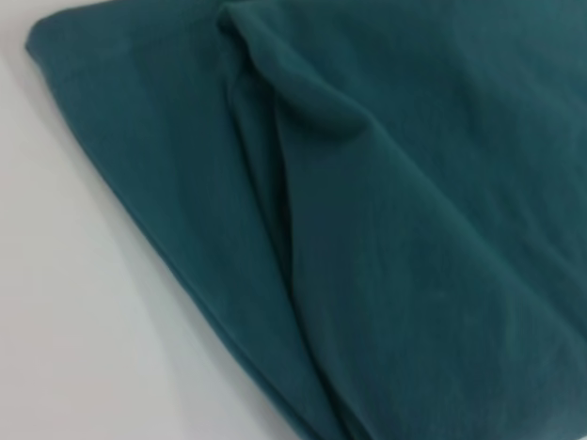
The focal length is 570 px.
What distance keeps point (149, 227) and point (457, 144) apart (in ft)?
0.46

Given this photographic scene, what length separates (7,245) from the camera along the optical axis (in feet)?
0.68

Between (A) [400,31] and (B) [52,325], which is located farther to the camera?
(A) [400,31]

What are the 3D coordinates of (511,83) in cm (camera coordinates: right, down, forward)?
(10.2, -6.4, 27.3)

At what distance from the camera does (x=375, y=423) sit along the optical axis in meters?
0.22

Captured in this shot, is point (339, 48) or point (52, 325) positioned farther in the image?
point (339, 48)

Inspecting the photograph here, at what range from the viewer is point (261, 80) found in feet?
0.80

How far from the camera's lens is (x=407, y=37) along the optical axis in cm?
26.6

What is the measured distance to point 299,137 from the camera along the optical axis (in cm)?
24.2

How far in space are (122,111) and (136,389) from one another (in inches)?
4.31

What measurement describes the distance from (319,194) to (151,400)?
102mm

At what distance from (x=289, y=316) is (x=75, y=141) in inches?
4.27

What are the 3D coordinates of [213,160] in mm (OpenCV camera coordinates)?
(-33, -25, 237)

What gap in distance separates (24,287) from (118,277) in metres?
0.03

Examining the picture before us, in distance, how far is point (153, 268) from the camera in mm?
221

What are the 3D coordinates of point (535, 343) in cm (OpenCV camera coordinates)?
(9.7, 5.0, 23.2)

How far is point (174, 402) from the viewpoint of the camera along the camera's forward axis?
21.0 cm

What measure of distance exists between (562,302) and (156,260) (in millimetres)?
168

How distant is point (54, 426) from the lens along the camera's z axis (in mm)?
195

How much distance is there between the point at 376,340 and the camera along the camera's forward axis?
0.727 feet
